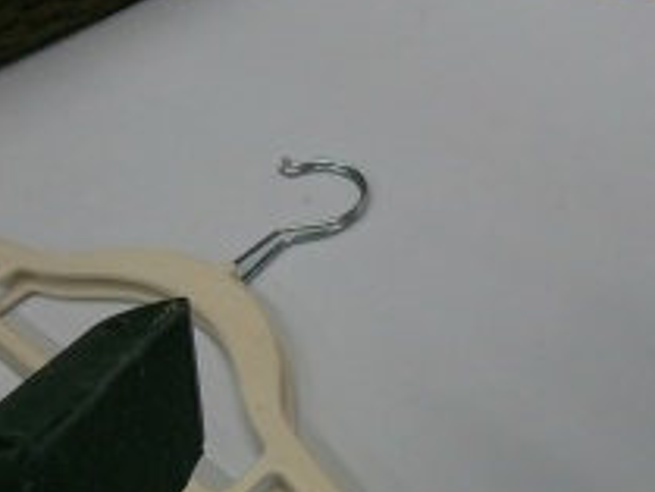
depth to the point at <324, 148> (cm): 33.5
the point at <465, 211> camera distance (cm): 28.8
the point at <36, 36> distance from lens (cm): 43.9
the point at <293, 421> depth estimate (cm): 22.8
